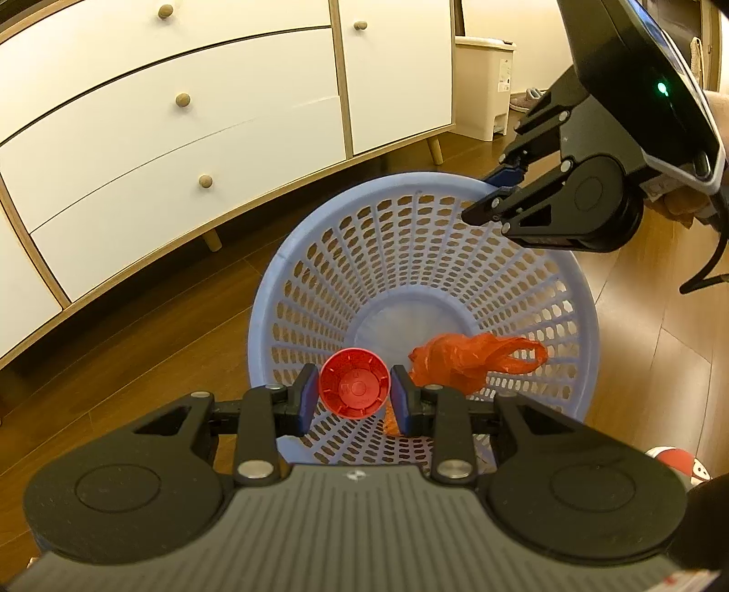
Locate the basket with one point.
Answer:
[273, 290]

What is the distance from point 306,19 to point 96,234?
1.604 feet

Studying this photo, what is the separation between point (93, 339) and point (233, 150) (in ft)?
1.514

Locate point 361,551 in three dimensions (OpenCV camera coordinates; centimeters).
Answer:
(0.1, 4.0, 3.9)

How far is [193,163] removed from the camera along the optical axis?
464 mm

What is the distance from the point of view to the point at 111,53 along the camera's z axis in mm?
280

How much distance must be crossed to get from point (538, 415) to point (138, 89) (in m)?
0.539

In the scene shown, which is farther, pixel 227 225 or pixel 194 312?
pixel 227 225

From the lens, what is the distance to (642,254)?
55.1 cm

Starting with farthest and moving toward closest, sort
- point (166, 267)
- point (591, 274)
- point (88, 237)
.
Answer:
point (166, 267) → point (591, 274) → point (88, 237)

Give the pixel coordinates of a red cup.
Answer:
(355, 383)

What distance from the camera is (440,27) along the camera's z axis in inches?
24.12

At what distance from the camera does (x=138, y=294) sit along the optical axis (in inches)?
23.84

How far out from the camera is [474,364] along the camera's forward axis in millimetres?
266

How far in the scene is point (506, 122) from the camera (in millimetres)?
1064

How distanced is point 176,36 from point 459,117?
38.50 inches

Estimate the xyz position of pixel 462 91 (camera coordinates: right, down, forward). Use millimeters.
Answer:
(358, -655, 969)

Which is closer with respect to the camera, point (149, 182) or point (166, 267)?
point (149, 182)

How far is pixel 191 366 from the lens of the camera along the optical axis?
1.513 feet
